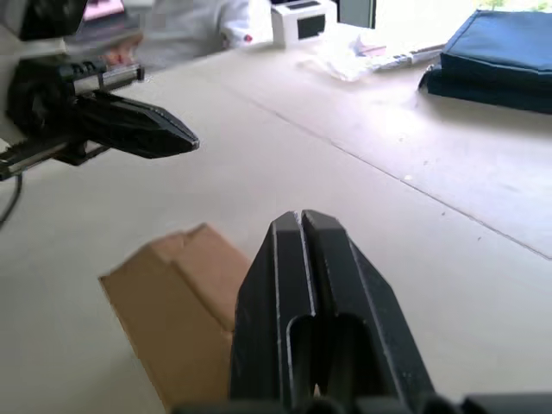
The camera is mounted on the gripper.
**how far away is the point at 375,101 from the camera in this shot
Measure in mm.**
440mm

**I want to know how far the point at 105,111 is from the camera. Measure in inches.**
7.1in

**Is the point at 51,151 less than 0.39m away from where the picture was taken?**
yes

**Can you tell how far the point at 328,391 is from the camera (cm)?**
6.5cm

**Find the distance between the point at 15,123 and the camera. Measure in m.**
0.178m

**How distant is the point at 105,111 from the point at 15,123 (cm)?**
4.8cm

